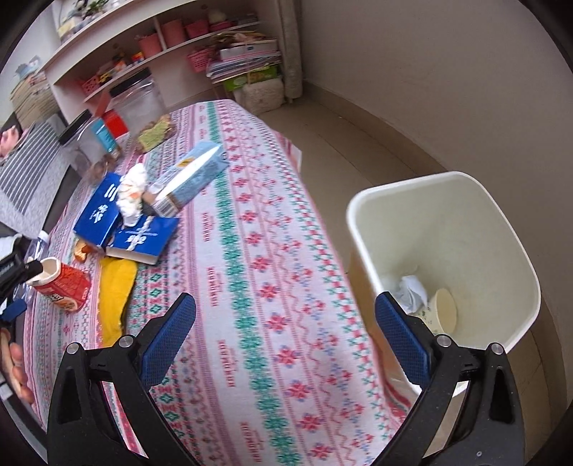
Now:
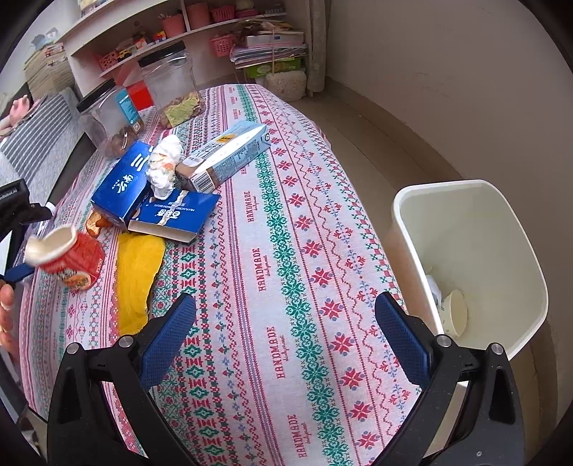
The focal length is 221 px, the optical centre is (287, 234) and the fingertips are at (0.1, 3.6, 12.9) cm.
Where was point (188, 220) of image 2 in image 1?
[152, 245]
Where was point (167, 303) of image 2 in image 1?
[139, 319]
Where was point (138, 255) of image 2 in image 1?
[115, 278]
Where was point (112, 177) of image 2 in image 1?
[90, 208]
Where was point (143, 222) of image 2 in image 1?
[116, 248]
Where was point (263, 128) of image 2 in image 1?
[219, 148]
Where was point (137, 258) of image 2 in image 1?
[114, 281]
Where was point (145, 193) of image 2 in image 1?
[119, 220]
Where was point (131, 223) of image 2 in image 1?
[108, 249]
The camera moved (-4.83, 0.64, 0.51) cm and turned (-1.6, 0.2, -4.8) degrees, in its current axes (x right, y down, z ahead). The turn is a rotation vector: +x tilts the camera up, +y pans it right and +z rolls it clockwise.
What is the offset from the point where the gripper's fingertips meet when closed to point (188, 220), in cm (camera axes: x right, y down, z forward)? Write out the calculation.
Match in image 1: (152, 245)
Lens distortion: too large to triangulate
Depth by eye ≈ 19.1 cm
Right of the camera ≈ -9.2 cm
Down from the camera ≈ -1.3 cm
Offset = (right, down, depth) - fingertips = (-9.2, -1.3, 19.1) - (0.1, 3.6, 12.9) = (-9.3, -4.9, 6.2) cm
Between the fingers? no
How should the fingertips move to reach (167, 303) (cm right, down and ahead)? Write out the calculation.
Match in image 1: (139, 319)
Lens distortion: too large to triangulate
Depth by eye ≈ 17.3 cm
Right of the camera ≈ -10.9 cm
Down from the camera ≈ 6.2 cm
Offset = (right, down, depth) - fingertips = (-10.9, 6.2, 17.3) - (0.1, 3.6, 12.9) = (-11.0, 2.6, 4.4) cm
Between the fingers? no
